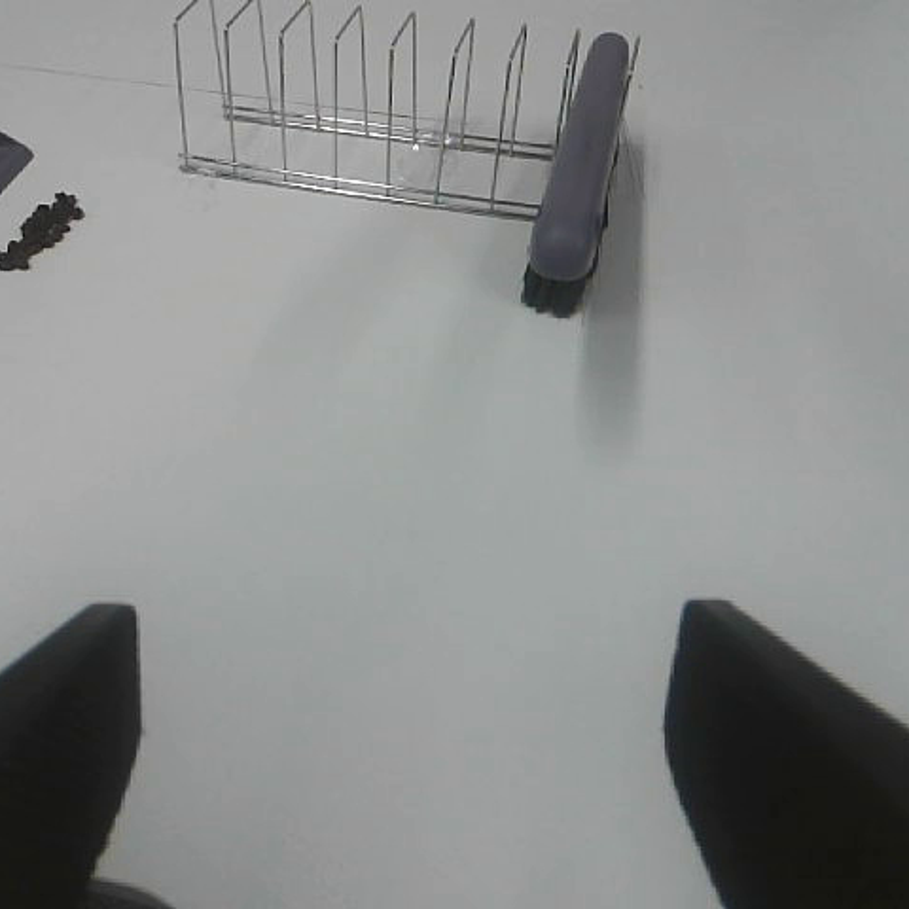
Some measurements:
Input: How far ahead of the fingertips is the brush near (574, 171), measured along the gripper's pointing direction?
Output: 0.421 m
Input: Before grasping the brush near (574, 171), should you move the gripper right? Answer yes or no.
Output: Yes
